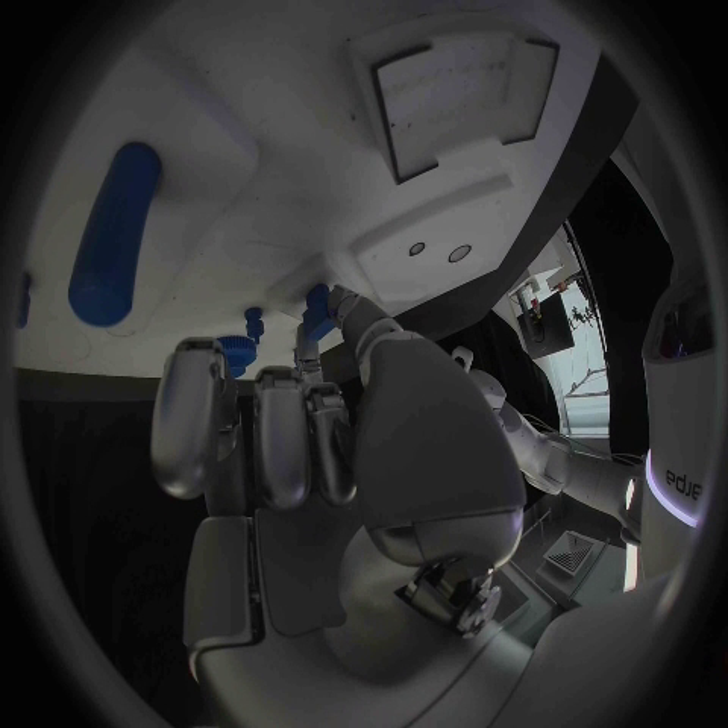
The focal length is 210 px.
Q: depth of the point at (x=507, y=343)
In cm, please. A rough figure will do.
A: 122cm.
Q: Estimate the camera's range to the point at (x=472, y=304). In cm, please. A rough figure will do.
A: 37cm.
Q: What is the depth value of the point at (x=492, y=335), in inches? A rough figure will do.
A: 49in.
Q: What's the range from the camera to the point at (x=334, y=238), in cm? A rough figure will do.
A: 11cm.
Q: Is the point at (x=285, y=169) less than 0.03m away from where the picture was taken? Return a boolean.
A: False
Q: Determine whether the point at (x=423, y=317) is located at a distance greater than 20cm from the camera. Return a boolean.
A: True
